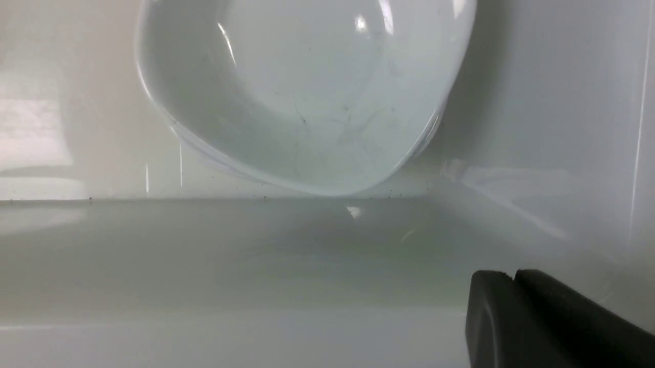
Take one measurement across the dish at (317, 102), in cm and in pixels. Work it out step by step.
Real span ≈ 11.4 cm
Edges: (148, 97), (447, 97)
Apparent span = 447 − 148 = 299 px
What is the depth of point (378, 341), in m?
0.152
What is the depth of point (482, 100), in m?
0.242
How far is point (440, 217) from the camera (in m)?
0.262
